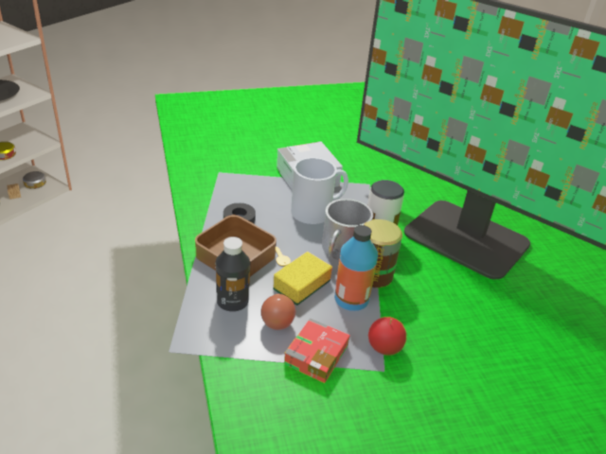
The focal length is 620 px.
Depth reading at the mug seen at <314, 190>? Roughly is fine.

~1247 millimetres

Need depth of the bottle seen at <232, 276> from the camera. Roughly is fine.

~1029 millimetres

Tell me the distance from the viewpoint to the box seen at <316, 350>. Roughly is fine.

~988 millimetres

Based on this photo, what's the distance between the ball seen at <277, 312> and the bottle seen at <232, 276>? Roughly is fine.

~97 millimetres

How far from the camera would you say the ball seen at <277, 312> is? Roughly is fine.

~1016 millimetres

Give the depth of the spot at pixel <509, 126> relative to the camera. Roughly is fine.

~1122 millimetres

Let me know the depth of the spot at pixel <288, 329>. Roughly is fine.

~1056 millimetres

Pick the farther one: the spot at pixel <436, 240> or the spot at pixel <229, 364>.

the spot at pixel <436, 240>

